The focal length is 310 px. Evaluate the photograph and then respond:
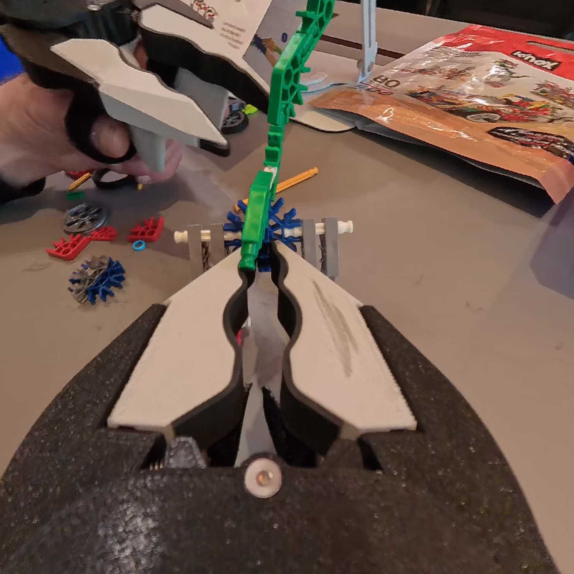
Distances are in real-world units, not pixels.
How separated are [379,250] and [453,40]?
410 mm

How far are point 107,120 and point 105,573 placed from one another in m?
0.197

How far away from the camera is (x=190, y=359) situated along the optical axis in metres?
0.077

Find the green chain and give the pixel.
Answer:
(290, 70)

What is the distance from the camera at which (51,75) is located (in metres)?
0.138

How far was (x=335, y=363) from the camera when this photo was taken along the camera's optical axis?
7.9 cm

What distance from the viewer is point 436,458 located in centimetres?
6.1

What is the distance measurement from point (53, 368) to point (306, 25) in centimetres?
22.8

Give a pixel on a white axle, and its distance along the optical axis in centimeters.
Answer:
(347,227), 15.3 centimeters

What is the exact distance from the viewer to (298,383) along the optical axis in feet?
0.240

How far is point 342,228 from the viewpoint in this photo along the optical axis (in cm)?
15.3

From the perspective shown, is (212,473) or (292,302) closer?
(212,473)

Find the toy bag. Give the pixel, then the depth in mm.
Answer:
(476,97), 345 mm

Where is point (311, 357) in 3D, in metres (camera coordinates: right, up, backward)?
(0.006, -0.018, -0.080)

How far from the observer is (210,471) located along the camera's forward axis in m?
0.052

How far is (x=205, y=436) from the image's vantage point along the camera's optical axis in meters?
0.069

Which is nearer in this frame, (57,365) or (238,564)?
(238,564)

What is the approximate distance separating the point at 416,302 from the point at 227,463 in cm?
14.7

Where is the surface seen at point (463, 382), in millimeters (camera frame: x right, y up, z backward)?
(95, -52, -179)
